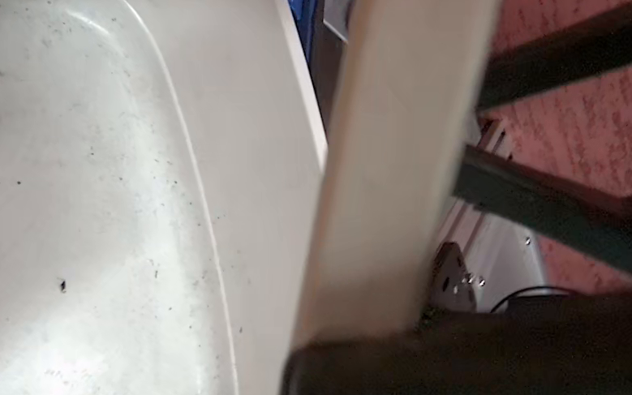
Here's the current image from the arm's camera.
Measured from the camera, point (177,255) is 25.7 centimetres away.
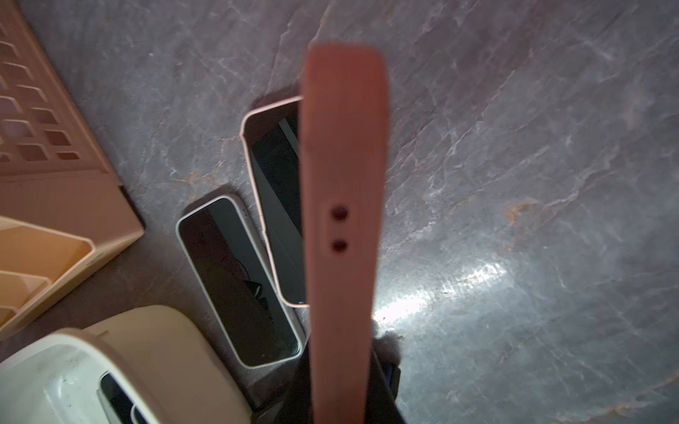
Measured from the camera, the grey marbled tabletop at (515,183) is 15.4 centimetres away.
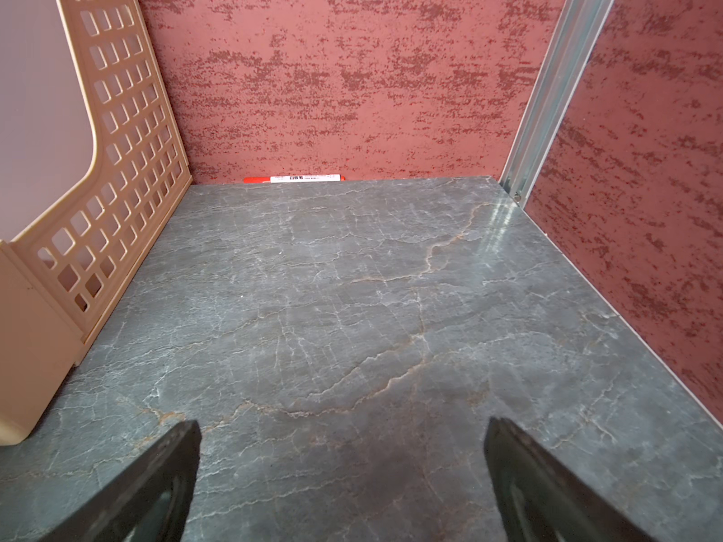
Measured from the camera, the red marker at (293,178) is 43.0 centimetres away.
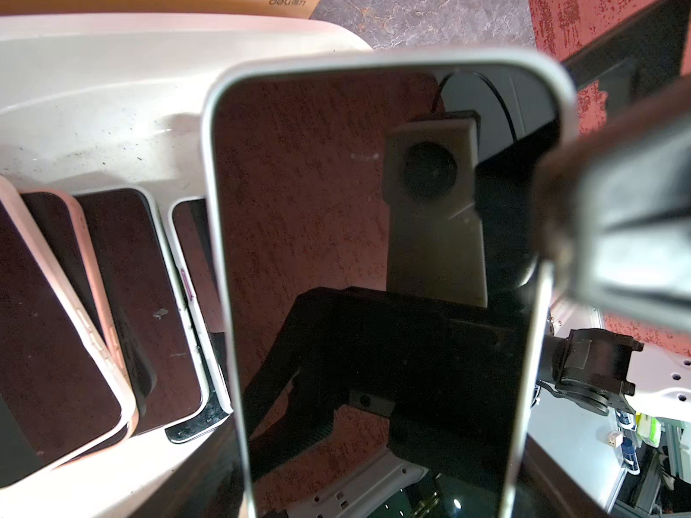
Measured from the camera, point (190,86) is 20.5 centimetres away.
